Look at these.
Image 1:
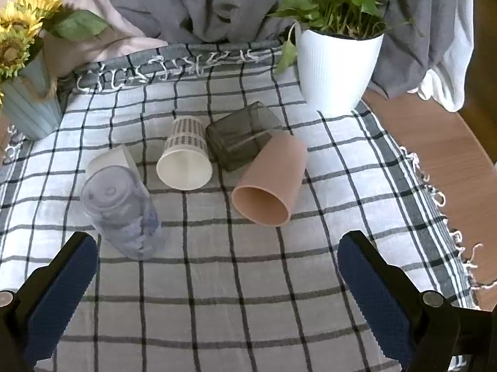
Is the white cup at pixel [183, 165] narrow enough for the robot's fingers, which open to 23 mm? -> No
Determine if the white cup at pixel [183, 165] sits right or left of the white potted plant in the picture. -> left
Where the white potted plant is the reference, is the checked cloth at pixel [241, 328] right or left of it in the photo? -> left
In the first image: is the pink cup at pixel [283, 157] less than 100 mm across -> Yes
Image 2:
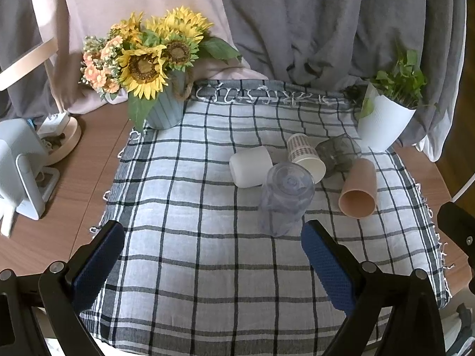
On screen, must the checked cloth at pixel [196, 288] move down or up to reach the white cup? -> up
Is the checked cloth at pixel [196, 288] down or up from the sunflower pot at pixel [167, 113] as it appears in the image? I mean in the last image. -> down
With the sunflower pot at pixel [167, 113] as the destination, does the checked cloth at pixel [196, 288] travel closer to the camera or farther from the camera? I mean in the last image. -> farther
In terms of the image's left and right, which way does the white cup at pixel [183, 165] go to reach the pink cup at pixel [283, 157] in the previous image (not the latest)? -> right
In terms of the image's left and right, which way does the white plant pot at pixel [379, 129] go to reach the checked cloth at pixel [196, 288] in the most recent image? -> left
